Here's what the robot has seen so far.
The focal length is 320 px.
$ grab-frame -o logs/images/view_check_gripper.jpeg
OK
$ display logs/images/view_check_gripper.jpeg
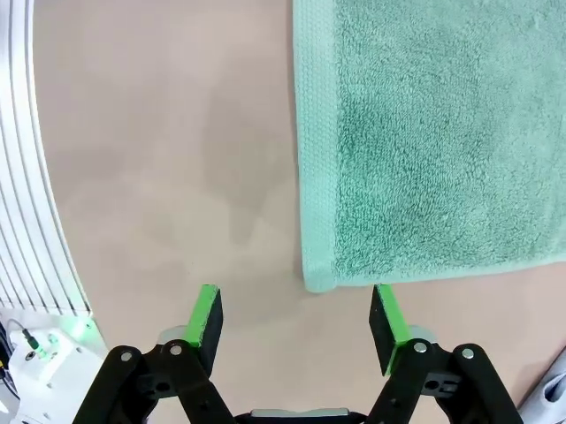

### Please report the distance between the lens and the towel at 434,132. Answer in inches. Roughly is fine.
around 6 inches

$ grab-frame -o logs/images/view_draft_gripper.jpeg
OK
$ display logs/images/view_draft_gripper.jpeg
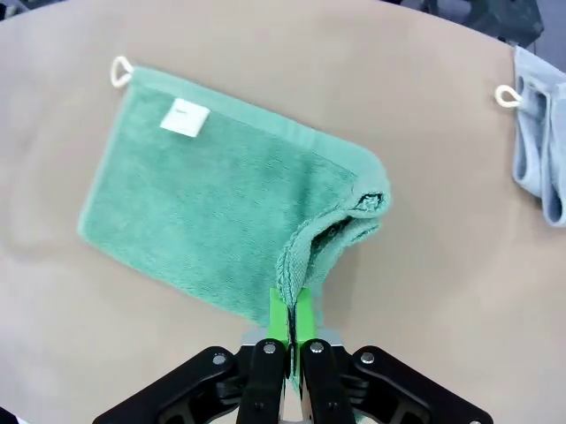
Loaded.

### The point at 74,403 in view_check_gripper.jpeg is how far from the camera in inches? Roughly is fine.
around 12 inches

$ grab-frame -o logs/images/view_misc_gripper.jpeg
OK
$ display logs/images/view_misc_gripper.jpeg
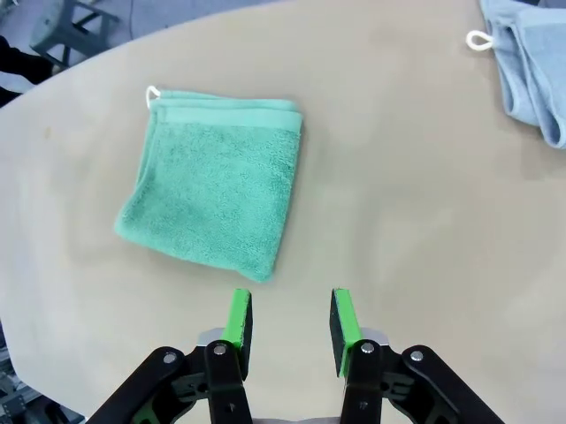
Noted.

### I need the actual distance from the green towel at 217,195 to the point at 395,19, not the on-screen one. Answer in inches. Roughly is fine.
around 11 inches

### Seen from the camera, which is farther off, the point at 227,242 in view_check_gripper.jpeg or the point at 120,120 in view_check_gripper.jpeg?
the point at 227,242 in view_check_gripper.jpeg

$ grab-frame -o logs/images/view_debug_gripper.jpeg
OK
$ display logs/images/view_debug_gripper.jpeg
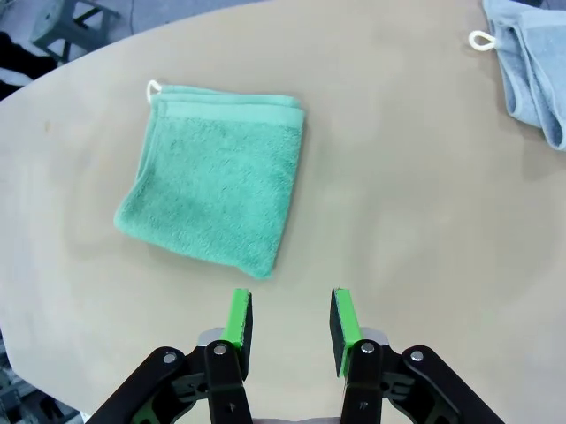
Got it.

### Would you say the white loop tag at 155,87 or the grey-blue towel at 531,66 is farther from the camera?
the white loop tag

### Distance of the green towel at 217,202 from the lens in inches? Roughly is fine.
around 13 inches

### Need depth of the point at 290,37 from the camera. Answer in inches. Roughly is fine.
around 12 inches

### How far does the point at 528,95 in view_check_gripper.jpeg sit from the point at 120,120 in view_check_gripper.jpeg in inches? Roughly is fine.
around 9 inches

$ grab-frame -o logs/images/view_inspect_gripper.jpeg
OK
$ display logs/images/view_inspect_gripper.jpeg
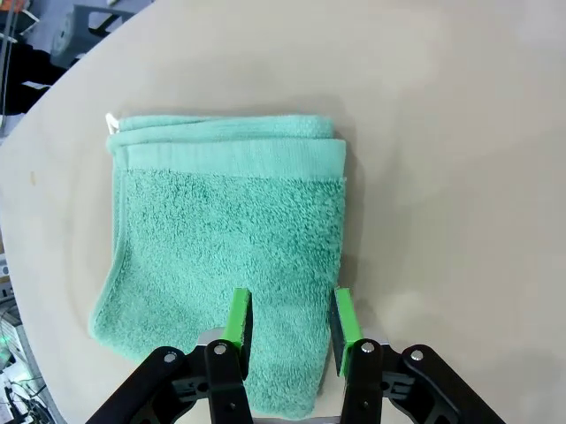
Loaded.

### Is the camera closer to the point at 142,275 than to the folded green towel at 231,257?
no

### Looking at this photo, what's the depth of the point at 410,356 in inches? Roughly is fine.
around 4 inches

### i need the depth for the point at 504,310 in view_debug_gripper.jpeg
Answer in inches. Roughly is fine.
around 11 inches

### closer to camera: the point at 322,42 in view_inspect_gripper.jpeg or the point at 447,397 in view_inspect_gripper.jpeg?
the point at 447,397 in view_inspect_gripper.jpeg

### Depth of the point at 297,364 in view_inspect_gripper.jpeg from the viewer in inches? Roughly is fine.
around 6 inches

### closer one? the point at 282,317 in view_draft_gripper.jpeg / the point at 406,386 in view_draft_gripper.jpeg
the point at 406,386 in view_draft_gripper.jpeg

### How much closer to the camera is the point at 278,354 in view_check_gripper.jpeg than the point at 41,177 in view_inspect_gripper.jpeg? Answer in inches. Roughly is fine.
5 inches

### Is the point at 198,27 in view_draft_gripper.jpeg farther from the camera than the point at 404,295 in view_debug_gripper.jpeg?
no

